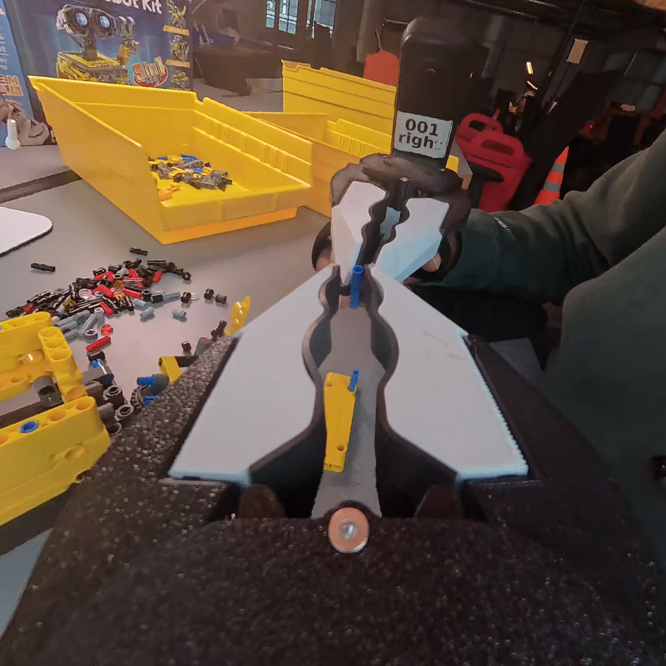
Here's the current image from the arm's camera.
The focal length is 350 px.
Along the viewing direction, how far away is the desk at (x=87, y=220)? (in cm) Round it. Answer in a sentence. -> It's roughly 40 cm from the lens.
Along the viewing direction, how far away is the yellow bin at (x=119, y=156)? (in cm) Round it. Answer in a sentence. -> It's roughly 35 cm from the lens.
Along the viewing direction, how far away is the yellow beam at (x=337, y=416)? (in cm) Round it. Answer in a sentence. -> It's roughly 24 cm from the lens.
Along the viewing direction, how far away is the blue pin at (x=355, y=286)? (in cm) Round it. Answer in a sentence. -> It's roughly 16 cm from the lens.
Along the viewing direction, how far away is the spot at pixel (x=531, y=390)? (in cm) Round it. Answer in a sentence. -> It's roughly 8 cm from the lens.
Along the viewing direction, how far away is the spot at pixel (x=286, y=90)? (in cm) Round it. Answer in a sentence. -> It's roughly 70 cm from the lens.
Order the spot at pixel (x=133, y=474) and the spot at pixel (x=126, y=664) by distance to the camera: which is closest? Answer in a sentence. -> That's the spot at pixel (x=126, y=664).
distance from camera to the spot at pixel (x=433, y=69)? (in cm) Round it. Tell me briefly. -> Approximately 20 cm.
